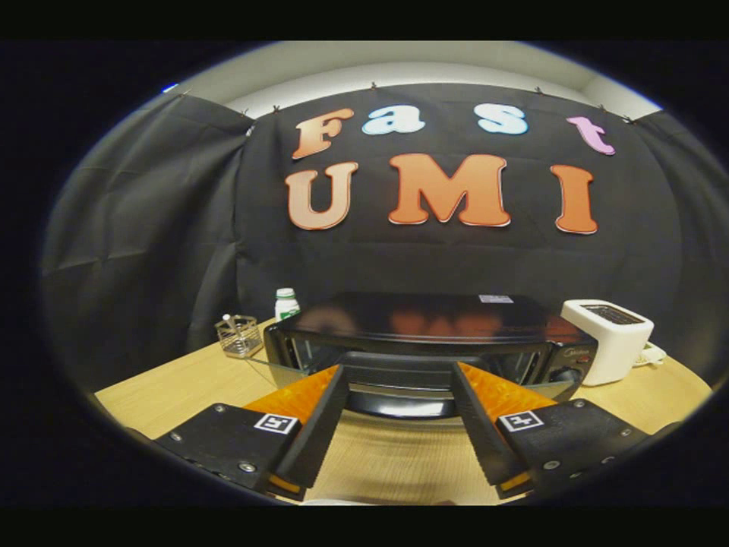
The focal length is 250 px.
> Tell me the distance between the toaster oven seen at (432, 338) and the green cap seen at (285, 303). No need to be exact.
About 47 cm.
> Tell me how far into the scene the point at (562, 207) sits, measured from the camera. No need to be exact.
About 58 cm.
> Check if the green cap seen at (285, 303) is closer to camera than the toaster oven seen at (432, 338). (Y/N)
N.
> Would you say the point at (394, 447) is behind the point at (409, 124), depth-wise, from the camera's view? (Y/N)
N.
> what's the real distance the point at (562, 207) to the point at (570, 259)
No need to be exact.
About 20 cm.
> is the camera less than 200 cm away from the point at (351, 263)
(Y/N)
Y.
